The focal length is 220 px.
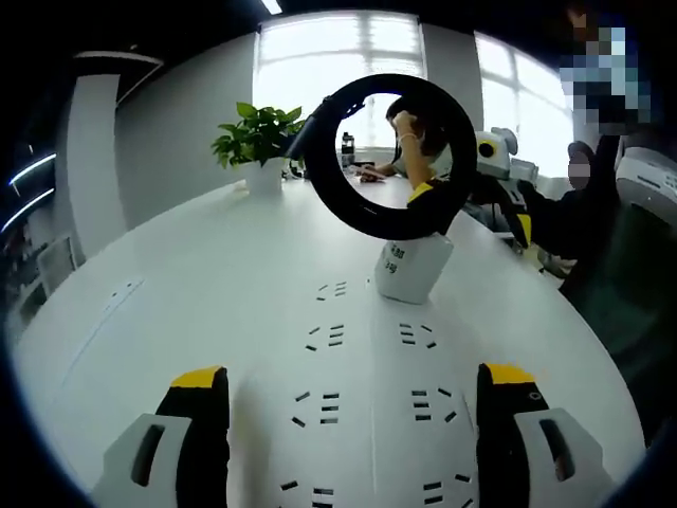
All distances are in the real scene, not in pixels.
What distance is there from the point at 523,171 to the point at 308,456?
112.1 centimetres

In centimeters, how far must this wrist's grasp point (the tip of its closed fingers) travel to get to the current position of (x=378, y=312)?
3.4

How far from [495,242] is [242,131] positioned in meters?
0.830

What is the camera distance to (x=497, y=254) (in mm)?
276

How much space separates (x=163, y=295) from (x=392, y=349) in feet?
0.914

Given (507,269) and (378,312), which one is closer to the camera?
(378,312)

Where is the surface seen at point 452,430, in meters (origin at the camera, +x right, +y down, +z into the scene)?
(0.045, 0.072, 0.070)

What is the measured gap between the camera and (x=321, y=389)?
0.094 m

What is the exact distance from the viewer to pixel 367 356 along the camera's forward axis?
0.110 meters

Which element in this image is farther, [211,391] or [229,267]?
[229,267]

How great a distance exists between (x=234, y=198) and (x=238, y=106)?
0.370 metres

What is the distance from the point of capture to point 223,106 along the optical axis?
1.687 metres

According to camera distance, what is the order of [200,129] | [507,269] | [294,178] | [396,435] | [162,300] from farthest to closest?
1. [200,129]
2. [294,178]
3. [507,269]
4. [162,300]
5. [396,435]

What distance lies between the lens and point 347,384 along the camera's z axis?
0.314ft

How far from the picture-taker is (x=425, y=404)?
0.274 feet

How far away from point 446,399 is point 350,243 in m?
0.255

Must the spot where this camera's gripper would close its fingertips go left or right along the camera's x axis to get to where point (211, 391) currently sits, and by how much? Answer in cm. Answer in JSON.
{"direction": "left", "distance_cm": 5.6}

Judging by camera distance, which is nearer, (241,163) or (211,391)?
(211,391)

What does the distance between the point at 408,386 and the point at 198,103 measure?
3.019 metres

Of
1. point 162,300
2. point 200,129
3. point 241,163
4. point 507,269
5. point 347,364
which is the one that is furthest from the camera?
point 200,129

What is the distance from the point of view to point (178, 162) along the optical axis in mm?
1947

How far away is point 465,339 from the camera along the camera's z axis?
154 millimetres

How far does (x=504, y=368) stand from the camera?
0.268 ft

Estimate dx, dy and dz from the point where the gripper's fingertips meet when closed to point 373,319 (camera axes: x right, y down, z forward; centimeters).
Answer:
(1.9, -1.7, 1.1)

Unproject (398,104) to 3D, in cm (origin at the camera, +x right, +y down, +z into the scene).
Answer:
(19.8, -63.6, 70.3)

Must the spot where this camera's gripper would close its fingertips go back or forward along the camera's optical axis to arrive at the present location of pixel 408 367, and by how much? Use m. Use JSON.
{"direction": "back", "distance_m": 0.022}

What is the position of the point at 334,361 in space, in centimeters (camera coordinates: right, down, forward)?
(-0.7, 5.0, 10.9)
